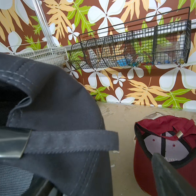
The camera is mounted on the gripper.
how far ahead along the gripper direction is the red cap at pixel (172, 123)
Report lengths in inches.
Answer:
10.2
left or right of the gripper, the red cap at pixel (172, 123)?
Answer:
right
